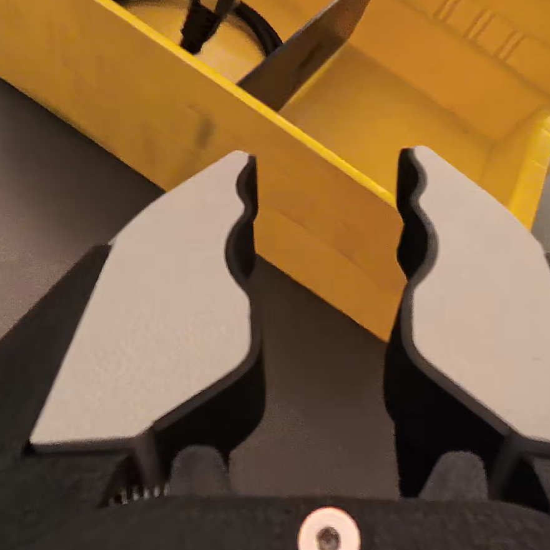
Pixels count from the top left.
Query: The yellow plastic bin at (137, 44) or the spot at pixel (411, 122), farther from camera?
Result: The more distant is the spot at pixel (411, 122).
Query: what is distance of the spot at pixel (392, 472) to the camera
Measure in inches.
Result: Around 9.2 inches.
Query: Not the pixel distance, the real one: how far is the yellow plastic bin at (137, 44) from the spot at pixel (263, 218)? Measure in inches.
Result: It's about 3.3 inches.
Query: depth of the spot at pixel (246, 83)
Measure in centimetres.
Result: Looks like 20.1 centimetres.
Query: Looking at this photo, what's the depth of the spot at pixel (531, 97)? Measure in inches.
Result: 11.6 inches from the camera.
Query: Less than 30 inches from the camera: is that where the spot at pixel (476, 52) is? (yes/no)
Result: Yes
